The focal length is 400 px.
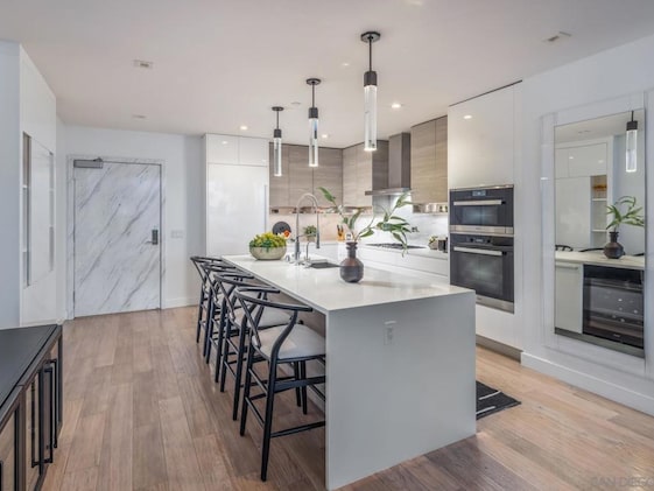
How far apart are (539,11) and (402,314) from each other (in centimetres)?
192

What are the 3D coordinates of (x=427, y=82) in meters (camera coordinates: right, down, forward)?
(0.87, -1.43, 3.51)

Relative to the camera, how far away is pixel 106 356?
12.2 feet

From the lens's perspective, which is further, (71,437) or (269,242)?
(269,242)

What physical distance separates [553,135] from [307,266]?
2.26 metres

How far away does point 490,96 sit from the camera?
3.80 meters

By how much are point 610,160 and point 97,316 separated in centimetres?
578

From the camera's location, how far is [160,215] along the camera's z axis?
18.3 ft

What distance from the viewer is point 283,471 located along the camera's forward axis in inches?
80.7

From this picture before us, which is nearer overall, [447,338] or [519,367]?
[447,338]

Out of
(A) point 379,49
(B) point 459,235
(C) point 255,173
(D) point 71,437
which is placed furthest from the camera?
(C) point 255,173

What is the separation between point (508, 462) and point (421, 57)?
106 inches

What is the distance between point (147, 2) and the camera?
2.23 m

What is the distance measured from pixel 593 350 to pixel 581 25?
2.27 meters

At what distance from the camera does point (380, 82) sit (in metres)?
3.50

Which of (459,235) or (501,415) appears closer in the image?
(501,415)

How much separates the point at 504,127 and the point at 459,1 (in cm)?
172

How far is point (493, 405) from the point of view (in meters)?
2.81

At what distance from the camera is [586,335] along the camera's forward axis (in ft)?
10.2

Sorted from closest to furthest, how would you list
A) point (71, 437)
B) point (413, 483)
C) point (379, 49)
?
1. point (413, 483)
2. point (71, 437)
3. point (379, 49)

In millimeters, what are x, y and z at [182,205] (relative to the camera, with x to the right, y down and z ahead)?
(-2103, -576, 5733)

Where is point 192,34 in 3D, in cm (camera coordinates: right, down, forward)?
(-89, -139, 260)

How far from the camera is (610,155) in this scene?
113 inches
